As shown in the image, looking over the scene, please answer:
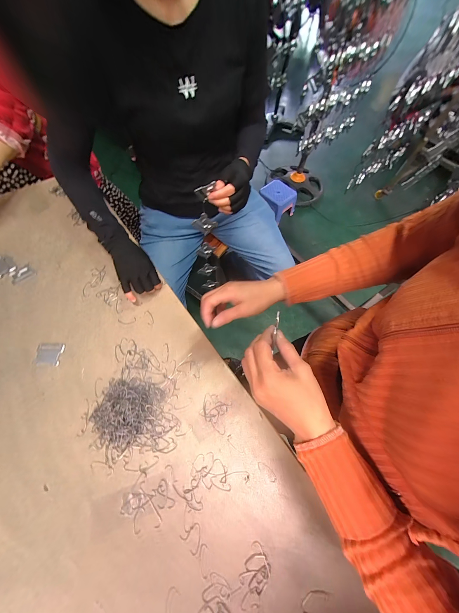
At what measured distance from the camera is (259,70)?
50.9 centimetres

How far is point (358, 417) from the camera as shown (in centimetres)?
25.3

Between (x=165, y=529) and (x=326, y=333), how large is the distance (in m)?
0.417

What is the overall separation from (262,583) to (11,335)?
62.9 centimetres

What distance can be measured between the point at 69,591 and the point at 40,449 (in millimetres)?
201

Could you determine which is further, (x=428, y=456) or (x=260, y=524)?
(x=260, y=524)

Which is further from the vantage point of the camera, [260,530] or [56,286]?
[56,286]

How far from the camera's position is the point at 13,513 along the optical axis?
0.352 meters

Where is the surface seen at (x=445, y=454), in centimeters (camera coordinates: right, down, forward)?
(14.6, 9.9, 15.1)

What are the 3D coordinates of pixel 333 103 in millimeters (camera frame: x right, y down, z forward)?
(322, -623, 692)

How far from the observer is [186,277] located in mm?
727

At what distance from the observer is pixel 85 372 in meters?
0.445

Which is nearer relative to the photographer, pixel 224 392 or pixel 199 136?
pixel 224 392

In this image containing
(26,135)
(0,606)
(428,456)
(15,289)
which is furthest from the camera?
(26,135)

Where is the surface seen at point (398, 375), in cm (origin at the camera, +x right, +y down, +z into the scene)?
(14.4, 5.8, 19.1)

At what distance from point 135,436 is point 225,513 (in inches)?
7.58

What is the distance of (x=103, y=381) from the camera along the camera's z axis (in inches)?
17.27

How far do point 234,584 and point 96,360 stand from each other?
42.5 cm

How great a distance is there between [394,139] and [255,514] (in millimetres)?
939

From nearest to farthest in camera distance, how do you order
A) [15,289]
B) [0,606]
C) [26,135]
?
1. [0,606]
2. [15,289]
3. [26,135]

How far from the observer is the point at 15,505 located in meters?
0.356

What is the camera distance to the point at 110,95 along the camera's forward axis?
1.410ft

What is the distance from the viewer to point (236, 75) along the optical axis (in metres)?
0.459
